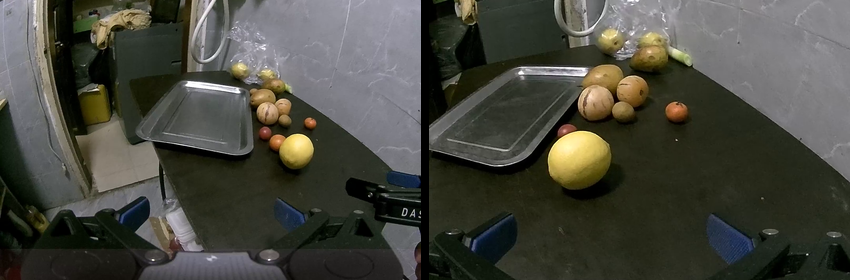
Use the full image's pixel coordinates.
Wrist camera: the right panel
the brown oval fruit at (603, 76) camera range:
42.8 cm
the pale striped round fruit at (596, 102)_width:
4.9 cm
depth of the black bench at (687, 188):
28.8 cm
